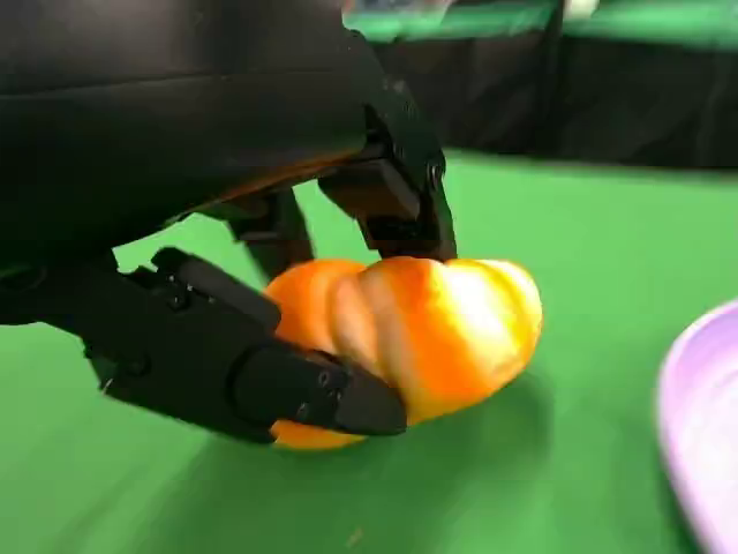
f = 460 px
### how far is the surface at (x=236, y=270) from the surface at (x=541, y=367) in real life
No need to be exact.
They're about 20 centimeters apart.

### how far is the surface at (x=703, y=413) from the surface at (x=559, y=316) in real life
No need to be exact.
They're about 7 centimeters apart.

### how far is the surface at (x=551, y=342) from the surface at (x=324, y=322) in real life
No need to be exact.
They're about 12 centimeters apart.

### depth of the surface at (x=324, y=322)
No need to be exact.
About 13 centimeters from the camera.

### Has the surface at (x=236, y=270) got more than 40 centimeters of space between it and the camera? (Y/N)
N

